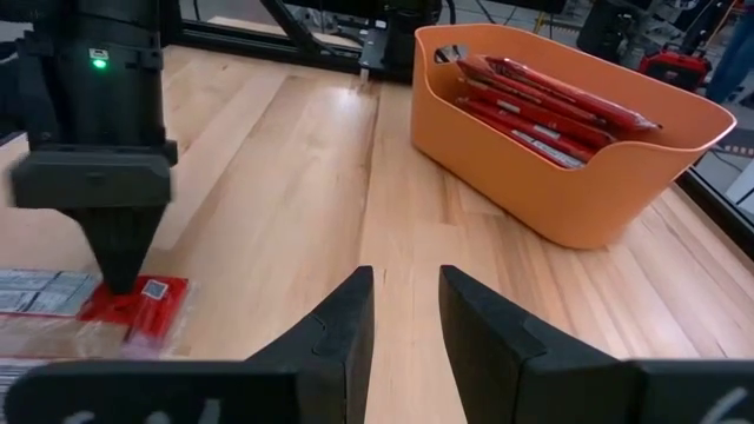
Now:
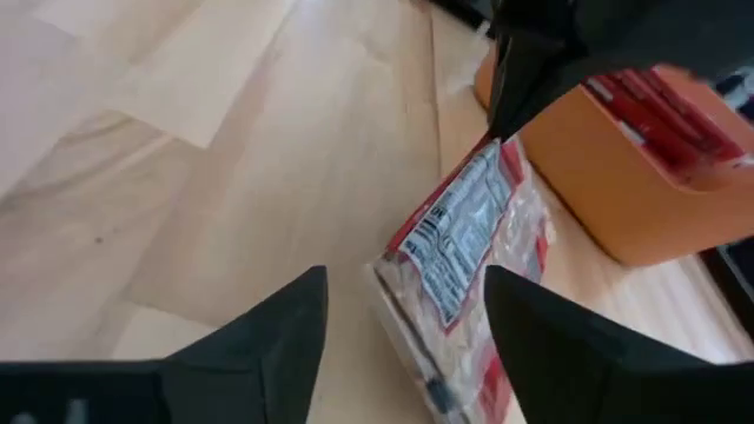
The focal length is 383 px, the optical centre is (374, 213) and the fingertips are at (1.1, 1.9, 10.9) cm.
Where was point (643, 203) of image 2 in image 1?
[550, 189]
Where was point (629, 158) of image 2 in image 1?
[521, 156]
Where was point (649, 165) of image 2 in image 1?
[538, 157]
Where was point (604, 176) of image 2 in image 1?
[514, 176]
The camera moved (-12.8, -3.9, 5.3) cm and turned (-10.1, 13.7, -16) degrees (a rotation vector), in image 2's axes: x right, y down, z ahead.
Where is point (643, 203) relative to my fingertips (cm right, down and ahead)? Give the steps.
In image 1: (550, 189)
Lens distortion: small
Without the rotation = (550, 189) rotated by (10.1, -13.7, 16) degrees = (460, 160)
Parallax in x = 460 − 643 = -183 px
Pixels from centre = 460 − 374 = 86 px
Depth = (focal length × move right − pixels from centre × move ahead) / parallax = (383 × (-12.8) − 86 × 5.3) / (-183) = (-4902.4 − 455.8) / (-183) = -5358.2 / (-183) = 29.3 cm
Right of the camera ≈ 20.9 cm
Down from the camera ≈ -0.8 cm
Offset = (right, down, depth) − fingertips = (20.9, -0.8, 29.3) − (1.1, 1.9, 10.9) = (19.8, -2.7, 18.4) cm
Between the fingers? no
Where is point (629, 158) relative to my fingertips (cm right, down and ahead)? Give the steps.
In image 1: (521, 156)
Lens distortion: small
Without the rotation = (521, 156) rotated by (10.1, -13.7, 16) degrees = (446, 121)
Parallax in x = 446 − 629 = -183 px
Pixels from centre = 446 − 374 = 72 px
Depth = (focal length × move right − pixels from centre × move ahead) / parallax = (383 × (-12.8) − 72 × 5.3) / (-183) = (-4902.4 − 381.6) / (-183) = -5284 / (-183) = 28.9 cm
Right of the camera ≈ 19.5 cm
Down from the camera ≈ -4.2 cm
Offset = (right, down, depth) − fingertips = (19.5, -4.2, 28.9) − (1.1, 1.9, 10.9) = (18.4, -6.1, 18.0) cm
Between the fingers? no
